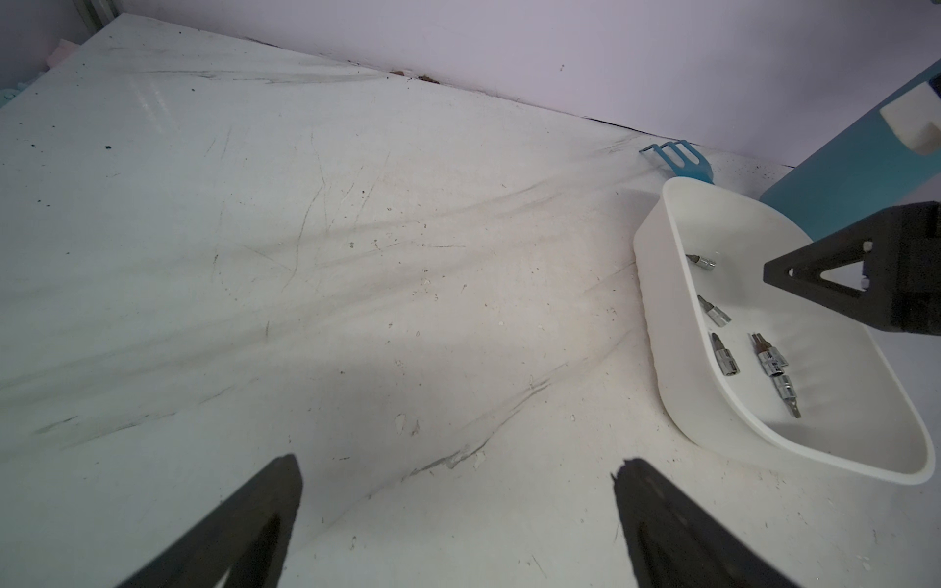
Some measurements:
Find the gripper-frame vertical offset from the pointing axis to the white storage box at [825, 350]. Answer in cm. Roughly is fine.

The gripper's vertical error to the white storage box at [825, 350], expressed in its own frame, is 9 cm down.

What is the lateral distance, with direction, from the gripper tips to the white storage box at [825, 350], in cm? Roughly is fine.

31 cm to the right to line up with the white storage box at [825, 350].

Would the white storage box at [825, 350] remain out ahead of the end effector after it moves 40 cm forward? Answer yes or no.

No.

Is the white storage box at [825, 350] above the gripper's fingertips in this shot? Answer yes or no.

Yes.

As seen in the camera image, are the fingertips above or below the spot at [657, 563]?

The fingertips appear above the spot at [657, 563] in the camera image.

